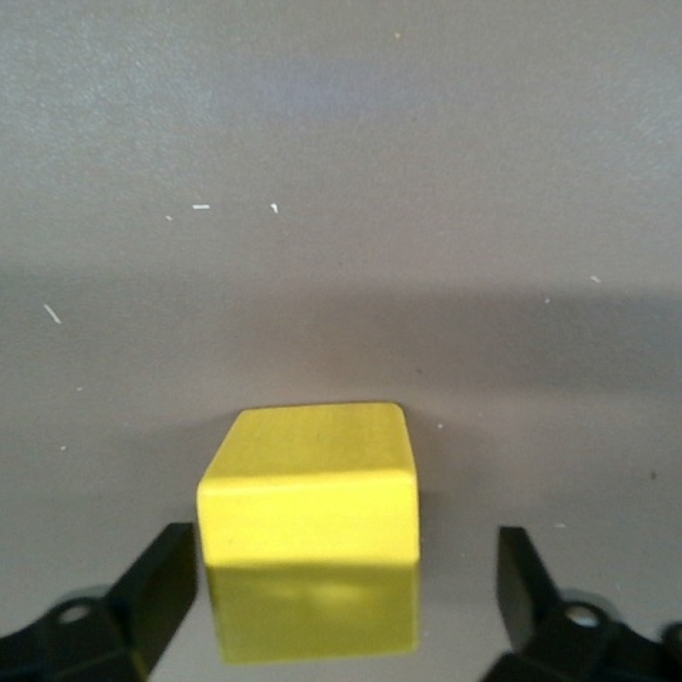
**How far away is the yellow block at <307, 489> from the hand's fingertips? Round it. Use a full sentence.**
The distance separating the yellow block at <307, 489> from the fingertips is 5 centimeters.

